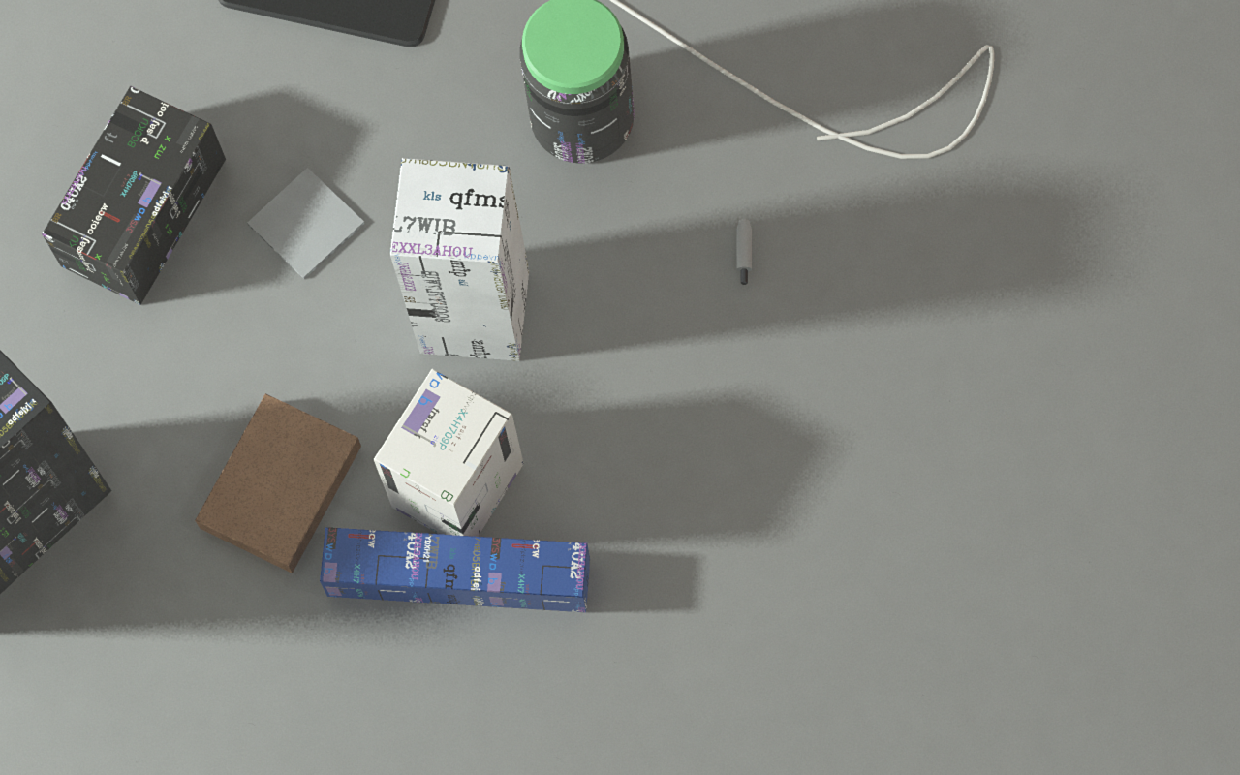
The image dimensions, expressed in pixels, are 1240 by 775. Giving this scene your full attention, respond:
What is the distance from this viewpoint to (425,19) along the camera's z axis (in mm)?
2415

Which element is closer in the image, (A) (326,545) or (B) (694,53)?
(A) (326,545)

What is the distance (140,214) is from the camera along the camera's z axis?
7.577 ft

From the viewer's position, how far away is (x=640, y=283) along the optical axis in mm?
2353

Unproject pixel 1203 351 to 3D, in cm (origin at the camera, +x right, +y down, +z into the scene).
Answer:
(41.8, -2.6, 232.1)

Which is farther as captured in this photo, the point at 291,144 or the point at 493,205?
the point at 291,144

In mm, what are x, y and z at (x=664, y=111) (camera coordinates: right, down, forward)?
(33, -204, 2394)

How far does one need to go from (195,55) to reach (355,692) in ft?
1.653

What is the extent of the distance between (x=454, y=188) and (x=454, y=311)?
0.386 feet

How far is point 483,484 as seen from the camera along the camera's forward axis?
2232mm

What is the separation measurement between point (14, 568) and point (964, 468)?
0.675 meters

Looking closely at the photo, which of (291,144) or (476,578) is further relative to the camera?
(291,144)

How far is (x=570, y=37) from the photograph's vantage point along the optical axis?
2.261 meters

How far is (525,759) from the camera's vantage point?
2249 mm

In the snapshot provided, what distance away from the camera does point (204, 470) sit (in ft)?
7.618

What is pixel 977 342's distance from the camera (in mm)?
2329

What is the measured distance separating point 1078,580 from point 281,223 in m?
0.632

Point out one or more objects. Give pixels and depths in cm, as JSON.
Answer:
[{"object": "tile", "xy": [305, 223], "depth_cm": 237.2}, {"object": "box", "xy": [135, 195], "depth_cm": 231.4}]
